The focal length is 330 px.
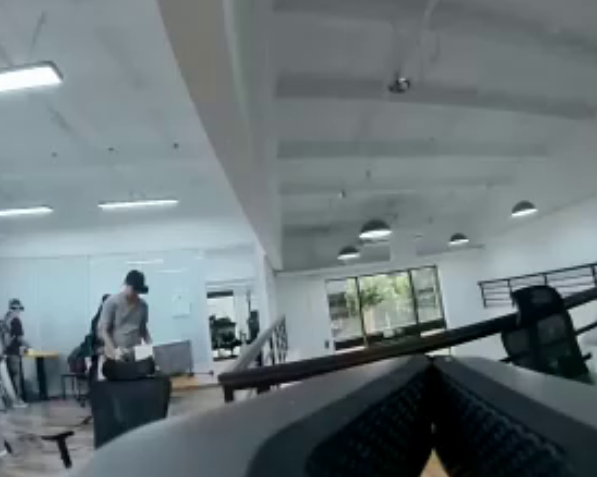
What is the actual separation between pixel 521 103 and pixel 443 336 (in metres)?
4.55

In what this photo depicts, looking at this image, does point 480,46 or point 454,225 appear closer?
point 480,46

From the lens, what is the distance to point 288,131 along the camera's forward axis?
5.22 m

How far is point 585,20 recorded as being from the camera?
7.364 ft

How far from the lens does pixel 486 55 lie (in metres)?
3.20

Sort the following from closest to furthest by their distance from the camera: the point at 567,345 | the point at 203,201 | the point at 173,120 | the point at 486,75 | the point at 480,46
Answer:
the point at 567,345, the point at 480,46, the point at 486,75, the point at 173,120, the point at 203,201

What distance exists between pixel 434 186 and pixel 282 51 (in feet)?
16.60

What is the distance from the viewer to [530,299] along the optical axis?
1310mm

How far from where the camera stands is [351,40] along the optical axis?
322.9cm

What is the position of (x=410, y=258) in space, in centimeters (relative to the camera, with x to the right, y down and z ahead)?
(260.4, 50.6, 755.4)

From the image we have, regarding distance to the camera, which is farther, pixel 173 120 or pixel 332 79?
pixel 173 120

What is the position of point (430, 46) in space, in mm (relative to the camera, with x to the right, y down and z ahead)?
(1358, -2225, 3178)

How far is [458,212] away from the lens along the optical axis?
7.56 m

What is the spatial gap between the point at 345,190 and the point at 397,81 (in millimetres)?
4424

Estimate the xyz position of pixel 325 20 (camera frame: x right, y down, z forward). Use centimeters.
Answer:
(11.3, -196.2, 269.0)

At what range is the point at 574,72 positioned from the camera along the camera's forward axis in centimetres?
321.3

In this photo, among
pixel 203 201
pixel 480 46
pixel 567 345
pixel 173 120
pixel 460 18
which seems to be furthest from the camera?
pixel 203 201

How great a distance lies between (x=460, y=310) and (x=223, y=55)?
7.61 meters

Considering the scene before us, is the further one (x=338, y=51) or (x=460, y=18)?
(x=338, y=51)

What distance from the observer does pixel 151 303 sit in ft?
20.62

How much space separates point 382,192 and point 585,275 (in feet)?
16.49

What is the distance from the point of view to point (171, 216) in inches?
263.52

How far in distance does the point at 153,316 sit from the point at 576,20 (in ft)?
25.74
